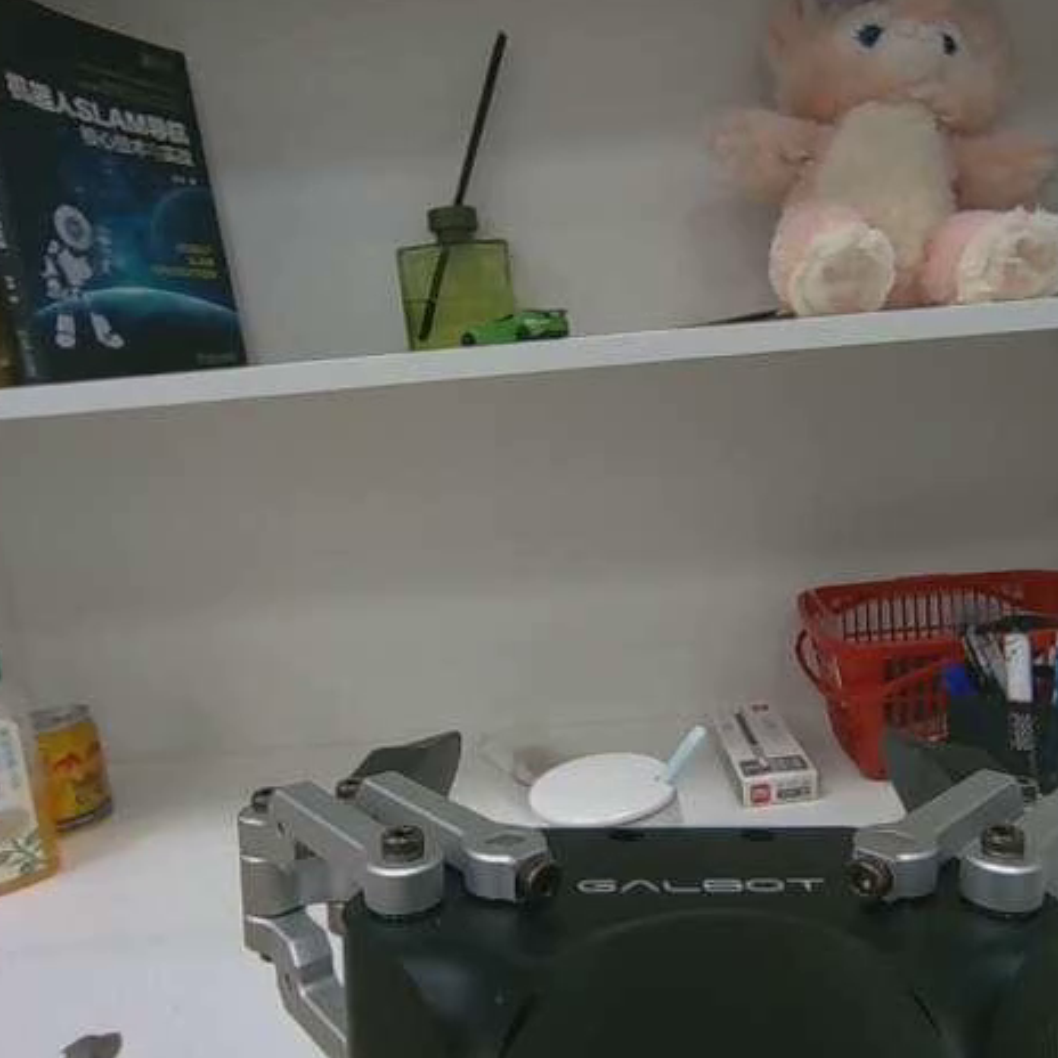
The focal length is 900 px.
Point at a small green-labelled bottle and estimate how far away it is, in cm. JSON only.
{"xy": [464, 267], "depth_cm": 72.1}
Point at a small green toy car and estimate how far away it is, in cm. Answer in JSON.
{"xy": [527, 324], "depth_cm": 58.5}
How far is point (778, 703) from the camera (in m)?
0.84
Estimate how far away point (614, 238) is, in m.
0.76
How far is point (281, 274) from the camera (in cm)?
75.9
